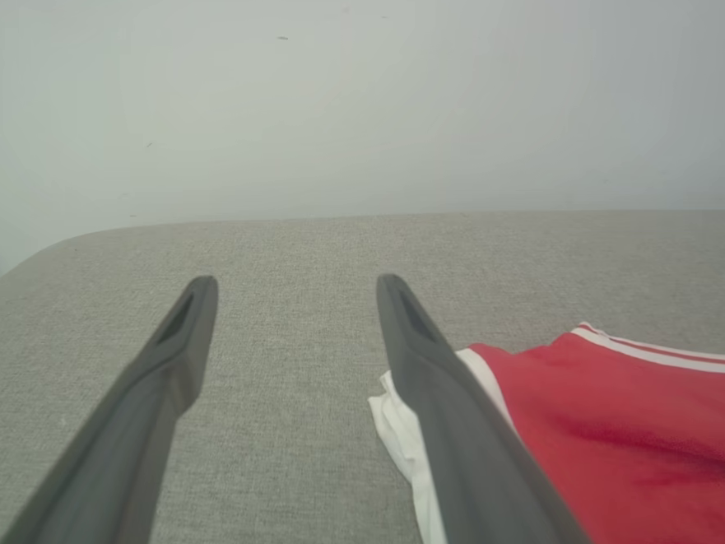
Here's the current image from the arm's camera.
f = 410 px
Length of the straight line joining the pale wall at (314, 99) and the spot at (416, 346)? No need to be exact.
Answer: 49 cm
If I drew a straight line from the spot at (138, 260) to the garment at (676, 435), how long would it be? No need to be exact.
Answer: 39 cm
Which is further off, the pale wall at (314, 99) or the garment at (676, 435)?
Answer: the pale wall
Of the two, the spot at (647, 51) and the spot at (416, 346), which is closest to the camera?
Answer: the spot at (416, 346)
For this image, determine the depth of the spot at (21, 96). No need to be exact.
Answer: 49 cm
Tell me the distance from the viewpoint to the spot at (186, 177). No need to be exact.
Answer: 56 cm
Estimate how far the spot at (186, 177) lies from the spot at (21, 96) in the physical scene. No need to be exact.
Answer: 25 cm
